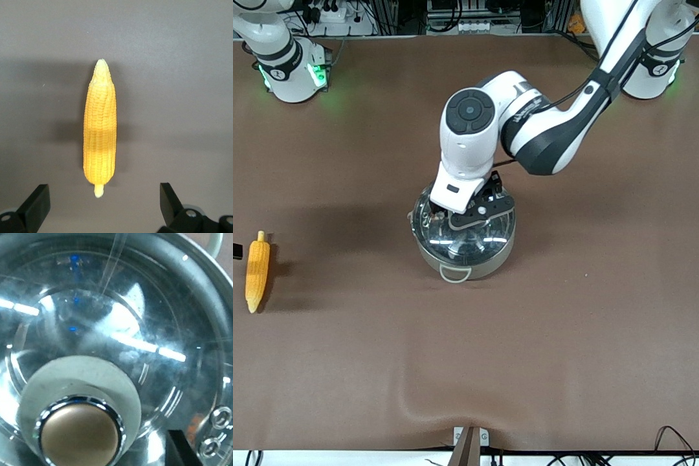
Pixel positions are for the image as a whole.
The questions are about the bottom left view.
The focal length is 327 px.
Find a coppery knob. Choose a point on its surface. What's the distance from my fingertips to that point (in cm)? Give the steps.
Where the fingertips would meet: at (70, 446), depth ≈ 16.4 cm
Coppery knob: at (79, 435), depth ≈ 15.2 cm
Forward = object depth − fingertip depth = 15.2 − 16.4 = -1.2 cm
Right of the fingertips ≈ 0.5 cm
Down from the fingertips ≈ -1.0 cm
Total distance = √(forward² + right² + down²) = √((-1.2)² + 0.5² + (-1.0)²) = 1.6 cm
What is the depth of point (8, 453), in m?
0.240
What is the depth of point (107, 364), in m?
0.175
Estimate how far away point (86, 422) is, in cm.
15.1
